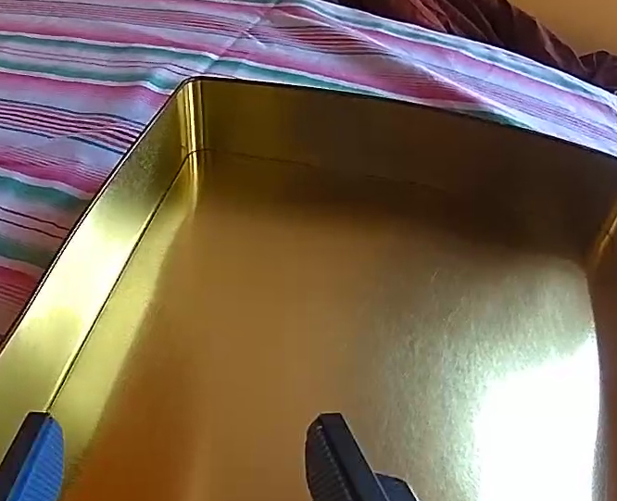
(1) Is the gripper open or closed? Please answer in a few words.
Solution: The gripper is open.
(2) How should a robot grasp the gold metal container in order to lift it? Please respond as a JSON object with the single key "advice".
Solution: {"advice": "Grip one of the upright side walls firmly at the rim, and keep the container level while lifting."}
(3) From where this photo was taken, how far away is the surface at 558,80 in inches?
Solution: 18.3 inches
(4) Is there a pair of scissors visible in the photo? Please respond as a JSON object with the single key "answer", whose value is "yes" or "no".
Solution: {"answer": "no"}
